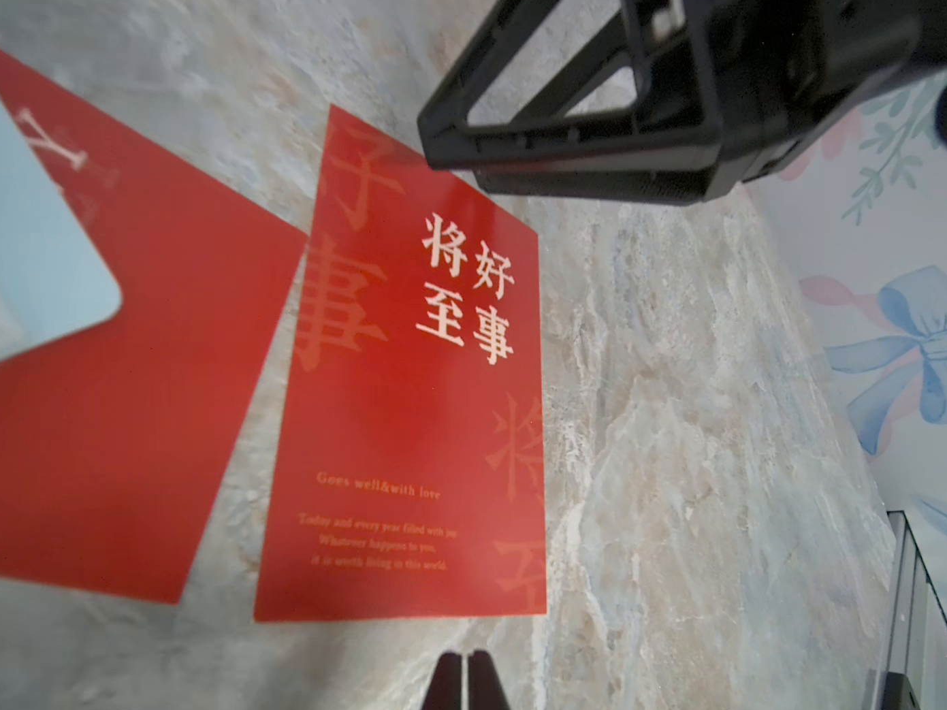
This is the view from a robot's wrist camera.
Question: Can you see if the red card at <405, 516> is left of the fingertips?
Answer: yes

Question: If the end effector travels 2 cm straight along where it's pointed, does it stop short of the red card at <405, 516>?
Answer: yes

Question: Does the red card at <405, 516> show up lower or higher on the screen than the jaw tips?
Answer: higher

